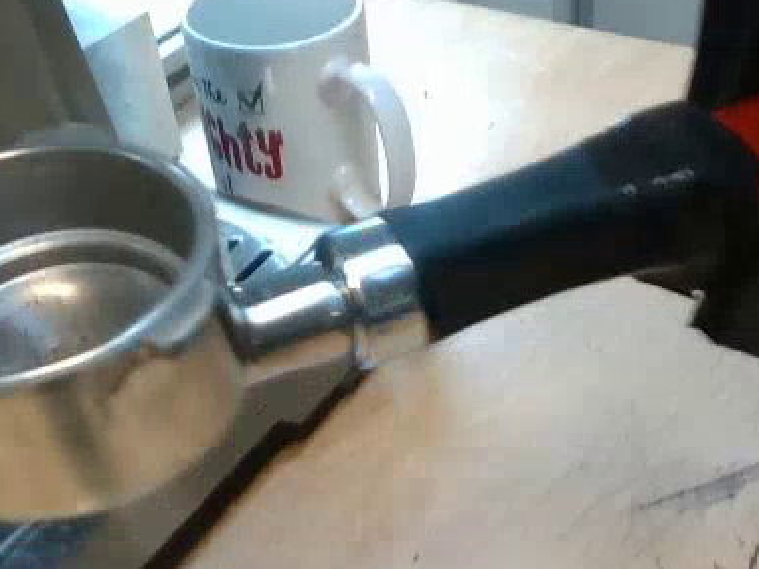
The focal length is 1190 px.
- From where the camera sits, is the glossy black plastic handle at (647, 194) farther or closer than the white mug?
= closer
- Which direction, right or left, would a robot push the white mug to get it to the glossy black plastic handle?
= right
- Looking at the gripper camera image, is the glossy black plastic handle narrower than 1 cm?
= No.
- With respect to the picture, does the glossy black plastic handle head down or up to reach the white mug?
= up
